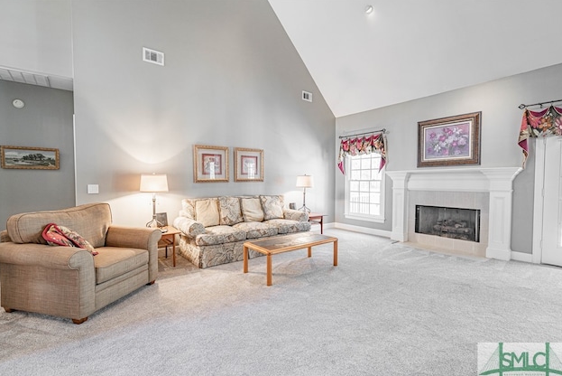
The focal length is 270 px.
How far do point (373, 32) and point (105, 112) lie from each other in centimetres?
451

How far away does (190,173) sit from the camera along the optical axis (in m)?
4.81

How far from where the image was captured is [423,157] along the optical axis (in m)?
5.24

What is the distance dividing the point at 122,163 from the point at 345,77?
460cm

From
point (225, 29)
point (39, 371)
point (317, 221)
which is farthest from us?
point (317, 221)

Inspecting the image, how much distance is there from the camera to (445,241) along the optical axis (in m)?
4.94

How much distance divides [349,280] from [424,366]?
1.53m

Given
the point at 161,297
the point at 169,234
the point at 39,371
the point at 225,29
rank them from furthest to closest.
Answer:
the point at 225,29, the point at 169,234, the point at 161,297, the point at 39,371

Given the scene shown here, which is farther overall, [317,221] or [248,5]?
[317,221]

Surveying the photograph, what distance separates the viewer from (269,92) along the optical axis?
19.0ft

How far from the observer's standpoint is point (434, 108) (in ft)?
16.6

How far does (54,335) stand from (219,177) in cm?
333

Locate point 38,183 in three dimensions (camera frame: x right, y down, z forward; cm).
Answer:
(-391, -6, 443)

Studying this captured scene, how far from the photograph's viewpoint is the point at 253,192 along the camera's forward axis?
565cm

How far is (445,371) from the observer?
1788mm

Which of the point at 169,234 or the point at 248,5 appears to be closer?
the point at 169,234

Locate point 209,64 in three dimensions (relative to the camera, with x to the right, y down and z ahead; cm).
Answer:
(-128, -222, 496)

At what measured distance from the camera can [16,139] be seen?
4.25 meters

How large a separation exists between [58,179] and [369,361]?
528 cm

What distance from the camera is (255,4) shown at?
5.35 m

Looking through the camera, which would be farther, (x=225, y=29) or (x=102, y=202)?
(x=225, y=29)

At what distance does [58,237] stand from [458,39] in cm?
572

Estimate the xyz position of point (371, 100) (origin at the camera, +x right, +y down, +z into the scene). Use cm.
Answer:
(196, -189, 594)
